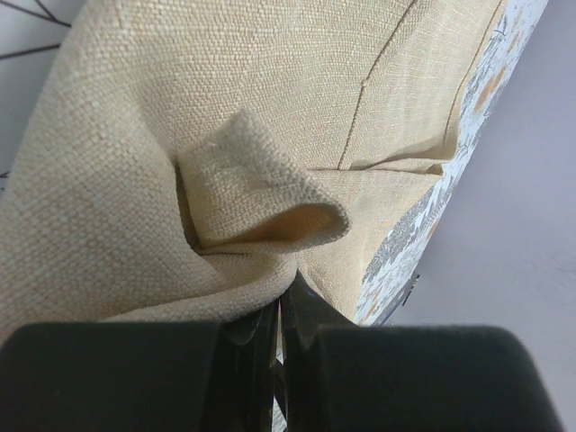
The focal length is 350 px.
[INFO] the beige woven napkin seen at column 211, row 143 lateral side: left
